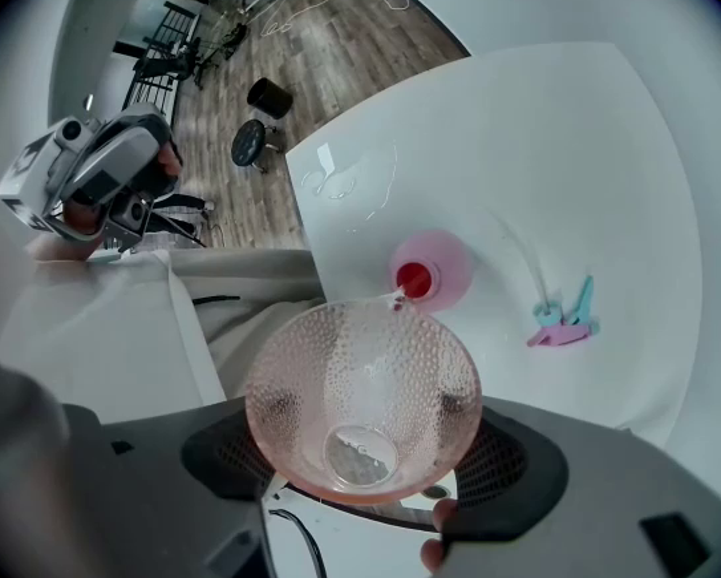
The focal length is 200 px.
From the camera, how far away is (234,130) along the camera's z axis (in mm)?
1506

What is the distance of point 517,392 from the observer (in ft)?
0.72

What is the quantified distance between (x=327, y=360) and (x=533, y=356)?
27.9 cm

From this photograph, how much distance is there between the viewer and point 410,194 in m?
0.25

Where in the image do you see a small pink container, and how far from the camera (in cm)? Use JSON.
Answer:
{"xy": [432, 273], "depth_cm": 10.7}

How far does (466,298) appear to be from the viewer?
9.39 inches

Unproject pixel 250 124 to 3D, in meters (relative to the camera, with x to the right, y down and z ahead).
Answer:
(-0.774, -1.152, 1.092)

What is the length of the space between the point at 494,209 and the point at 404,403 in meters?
0.24

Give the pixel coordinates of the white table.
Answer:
(543, 158)

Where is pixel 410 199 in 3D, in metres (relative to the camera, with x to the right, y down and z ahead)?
(0.066, -0.118, 0.250)

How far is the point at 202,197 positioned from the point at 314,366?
274.0 centimetres

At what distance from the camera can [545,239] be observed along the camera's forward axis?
185mm

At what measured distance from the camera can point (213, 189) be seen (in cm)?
174.5

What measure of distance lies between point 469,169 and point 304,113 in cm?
154.4

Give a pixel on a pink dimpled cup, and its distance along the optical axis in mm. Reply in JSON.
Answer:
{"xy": [364, 397], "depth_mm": 78}

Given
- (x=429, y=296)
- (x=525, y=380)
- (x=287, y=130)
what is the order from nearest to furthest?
(x=429, y=296)
(x=525, y=380)
(x=287, y=130)

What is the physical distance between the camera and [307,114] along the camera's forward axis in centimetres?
114.9

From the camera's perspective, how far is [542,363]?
20.1 centimetres

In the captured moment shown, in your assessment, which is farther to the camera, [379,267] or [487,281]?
[379,267]

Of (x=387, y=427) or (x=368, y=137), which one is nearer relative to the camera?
(x=387, y=427)
